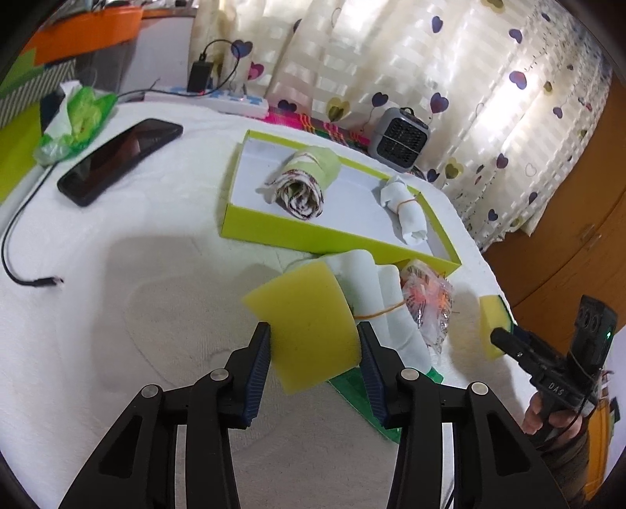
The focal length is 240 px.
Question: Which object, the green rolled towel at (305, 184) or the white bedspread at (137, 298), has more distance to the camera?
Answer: The green rolled towel lies farther out.

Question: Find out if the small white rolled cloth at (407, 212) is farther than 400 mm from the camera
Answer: no

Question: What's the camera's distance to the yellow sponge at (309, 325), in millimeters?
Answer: The yellow sponge at (309, 325) sits about 111 mm away.

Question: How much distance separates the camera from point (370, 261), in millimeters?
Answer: It's about 176 mm away.

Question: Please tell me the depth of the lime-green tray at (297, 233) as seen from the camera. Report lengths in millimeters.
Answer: The depth is 193 mm.

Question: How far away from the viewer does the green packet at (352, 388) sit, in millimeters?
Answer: It's about 152 mm away.

